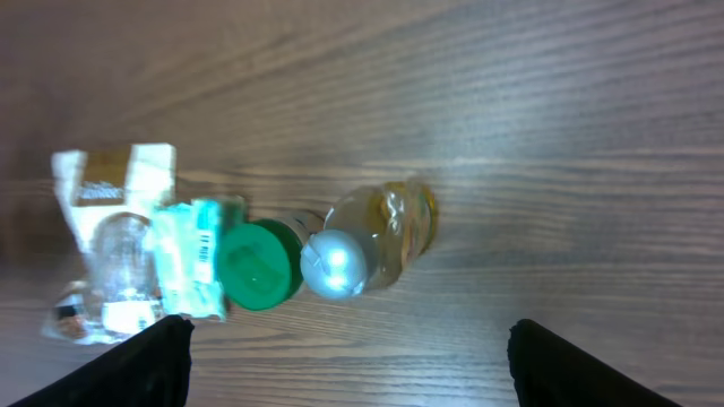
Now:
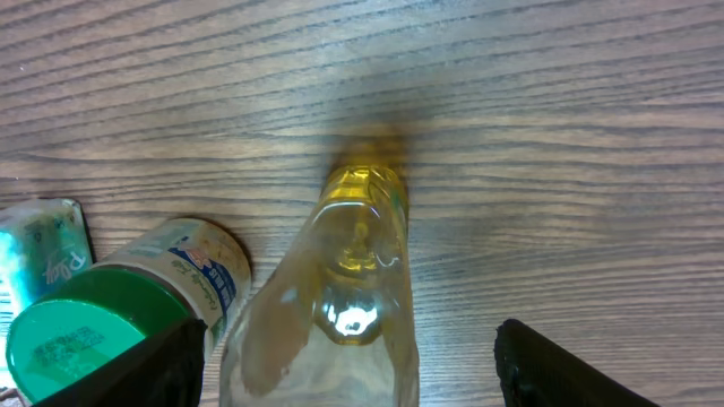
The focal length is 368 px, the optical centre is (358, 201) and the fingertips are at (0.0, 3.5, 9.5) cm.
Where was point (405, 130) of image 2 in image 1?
[437, 165]
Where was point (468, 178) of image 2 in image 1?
[477, 197]
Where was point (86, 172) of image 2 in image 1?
[253, 181]
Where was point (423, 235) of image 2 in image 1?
[447, 234]
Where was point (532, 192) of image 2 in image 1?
[521, 209]
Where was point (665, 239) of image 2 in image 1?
[620, 249]
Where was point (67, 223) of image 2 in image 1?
[239, 208]
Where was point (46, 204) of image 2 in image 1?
[230, 197]
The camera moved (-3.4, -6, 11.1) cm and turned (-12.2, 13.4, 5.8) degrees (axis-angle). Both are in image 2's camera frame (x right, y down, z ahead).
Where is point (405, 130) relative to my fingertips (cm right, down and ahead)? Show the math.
In image 1: (437, 165)
Lens distortion: small
Without the rotation = (437, 165) rotated by (12.2, -13.4, -5.8) degrees = (343, 81)
Disparity in x = 343 - 405 = -62 px
Pixels from centre = 343 - 358 = -15 px
Depth = (focal length * move right - pixels from centre * move ahead) / disparity = (368 * (-3.4) - (-15) * 11.1) / (-62) = (-1251.2 - (-166.5)) / (-62) = -1084.7 / (-62) = 17.5 cm
Right of the camera = (x - centre x) * depth / focal length = (405 - 358) * 17.5 / 368 = 2.2 cm
Down from the camera = (y - centre y) * depth / focal length = (130 - 201) * 17.5 / 368 = -3.4 cm
Offset = (right, down, depth) - fingertips = (2.2, -3.4, 17.5) - (0.0, 3.5, 9.5) = (2.2, -6.9, 8.0) cm
Would the fingertips close on that exact spot? no
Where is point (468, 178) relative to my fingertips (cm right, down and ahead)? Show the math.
In image 1: (477, 197)
Lens distortion: small
Without the rotation = (477, 197) rotated by (12.2, -13.4, -5.8) degrees = (384, 111)
Disparity in x = 384 - 468 = -84 px
Pixels from centre = 384 - 358 = 26 px
Depth = (focal length * move right - pixels from centre * move ahead) / disparity = (368 * (-3.4) - 26 * 11.1) / (-84) = (-1251.2 - 288.6) / (-84) = -1539.8 / (-84) = 18.3 cm
Right of the camera = (x - centre x) * depth / focal length = (468 - 358) * 18.3 / 368 = 5.5 cm
Down from the camera = (y - centre y) * depth / focal length = (178 - 201) * 18.3 / 368 = -1.1 cm
Offset = (right, down, depth) - fingertips = (5.5, -1.1, 18.3) - (0.0, 3.5, 9.5) = (5.5, -4.6, 8.8) cm
Would the fingertips close on that exact spot? no
